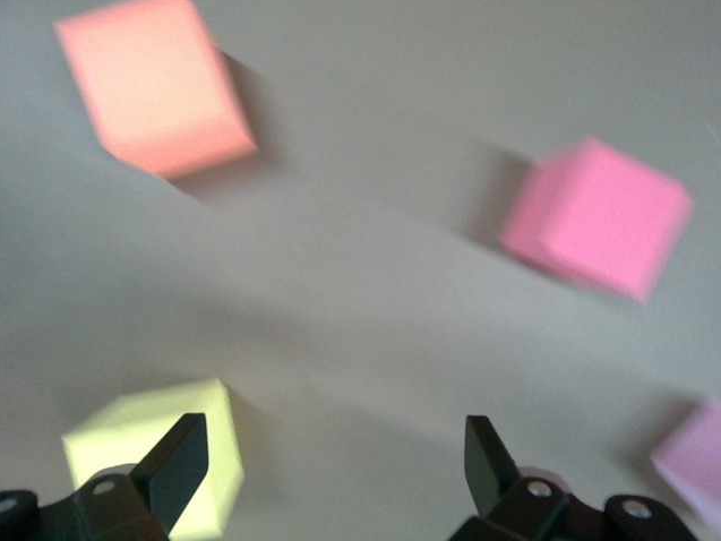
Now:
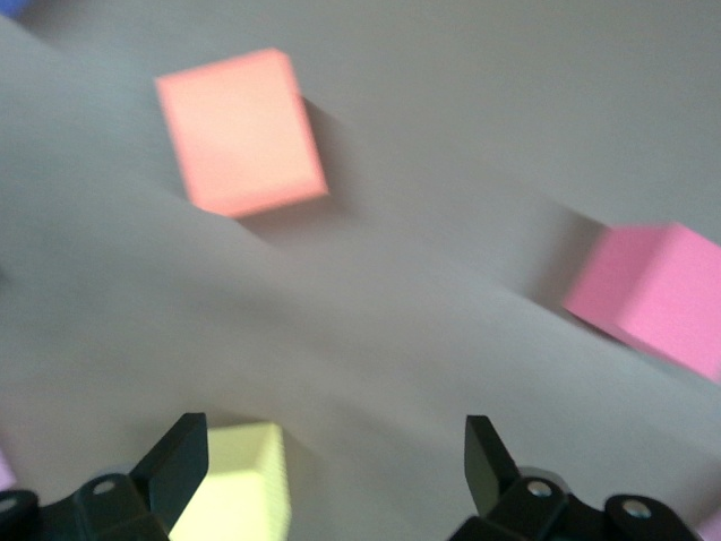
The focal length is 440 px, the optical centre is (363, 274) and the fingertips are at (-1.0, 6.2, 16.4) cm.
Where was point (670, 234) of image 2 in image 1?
[586, 150]
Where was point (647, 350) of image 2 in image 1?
[580, 276]
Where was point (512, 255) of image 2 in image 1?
[444, 194]
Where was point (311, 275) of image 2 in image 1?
[248, 231]
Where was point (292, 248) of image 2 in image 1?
[226, 205]
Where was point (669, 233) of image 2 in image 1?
[585, 149]
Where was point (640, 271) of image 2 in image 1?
[561, 190]
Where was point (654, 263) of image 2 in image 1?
[572, 179]
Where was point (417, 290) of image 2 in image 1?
[355, 238]
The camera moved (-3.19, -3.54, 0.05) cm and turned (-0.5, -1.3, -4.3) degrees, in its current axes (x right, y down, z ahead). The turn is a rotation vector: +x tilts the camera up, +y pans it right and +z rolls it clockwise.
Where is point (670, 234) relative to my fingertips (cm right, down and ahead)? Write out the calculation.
Same point in image 1: (586, 150)
Lens distortion: small
Without the rotation = (586, 150) rotated by (0.5, 1.3, 4.3) degrees = (608, 162)
Parallax in y = 162 - 234 = -72 px
Pixels from centre = 162 - 274 = -112 px
Depth = (focal length · move down - pixels from centre · move ahead) / parallax = (440 · (-3.54) - (-112) · 0.05) / (-72) = (-1557.6 - (-5.6)) / (-72) = -1552 / (-72) = 21.6 cm
Right of the camera ≈ 15.3 cm
Down from the camera ≈ -2.0 cm
From the fingertips = (right, down, depth) - fingertips = (15.3, -2.0, 21.6) - (-1.0, 6.2, 16.4) = (16.3, -8.2, 5.2) cm
If I closed now, would that point be between the fingertips? no
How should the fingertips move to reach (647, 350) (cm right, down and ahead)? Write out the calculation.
Same point in image 1: (580, 276)
Lens distortion: small
Without the rotation = (580, 276) rotated by (0.5, 1.3, 4.3) degrees = (592, 289)
Parallax in y = 289 - 350 = -61 px
Pixels from centre = 289 - 274 = 15 px
Depth = (focal length · move down - pixels from centre · move ahead) / parallax = (440 · (-3.54) - 15 · 0.05) / (-61) = (-1557.6 - 0.75) / (-61) = -1558.35 / (-61) = 25.5 cm
Right of the camera ≈ 16.6 cm
Down from the camera ≈ 4.5 cm
From the fingertips = (right, down, depth) - fingertips = (16.6, 4.5, 25.5) - (-1.0, 6.2, 16.4) = (17.6, -1.7, 9.1) cm
If I closed now, would that point be between the fingertips? no
